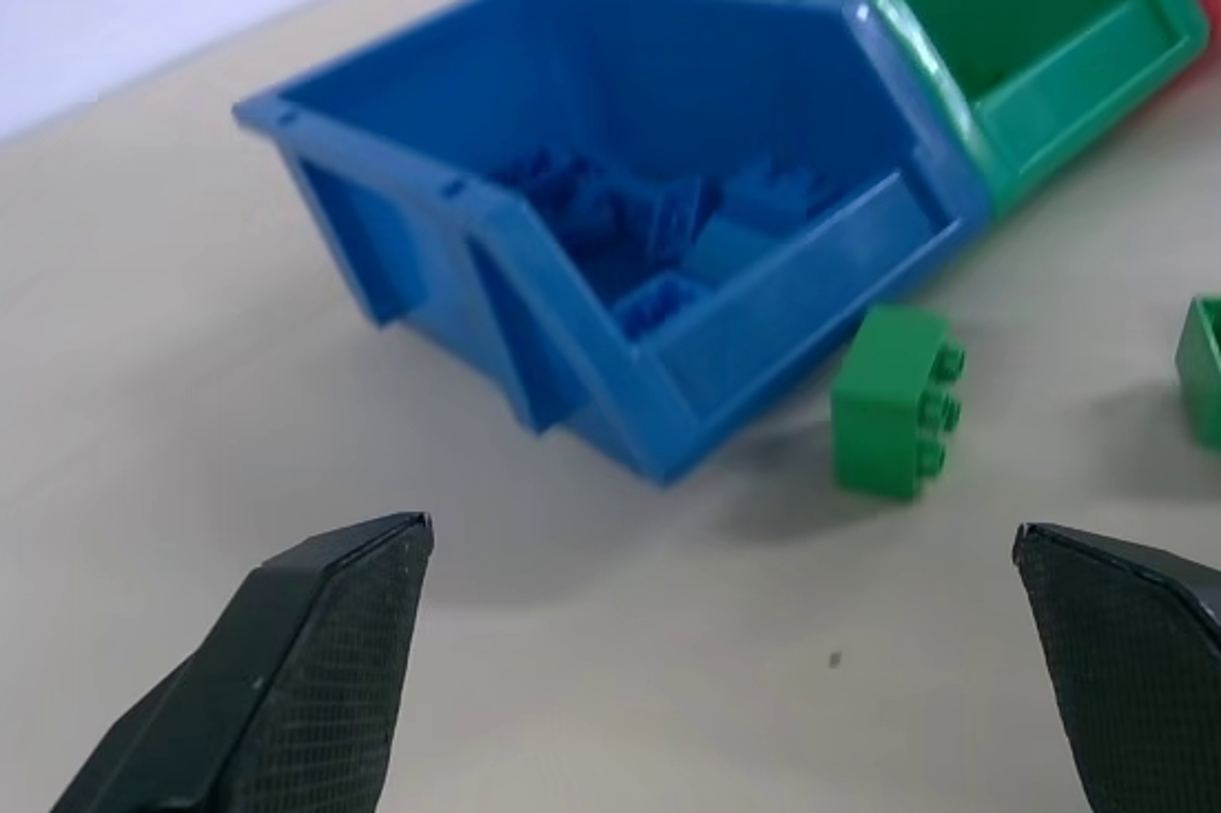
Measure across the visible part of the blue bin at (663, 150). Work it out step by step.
Real size ≈ 16.5 cm
Edges: (412, 321), (882, 2)
Apparent size = √((882 − 412)² + (321 − 2)²) = 568 px
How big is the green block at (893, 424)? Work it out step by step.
Real size ≈ 4.4 cm
Edges: (888, 497), (903, 307)
Apparent size = √((903 − 888)² + (497 − 307)²) = 191 px
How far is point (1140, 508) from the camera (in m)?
0.188
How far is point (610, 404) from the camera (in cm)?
18.8
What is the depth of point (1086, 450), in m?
0.202
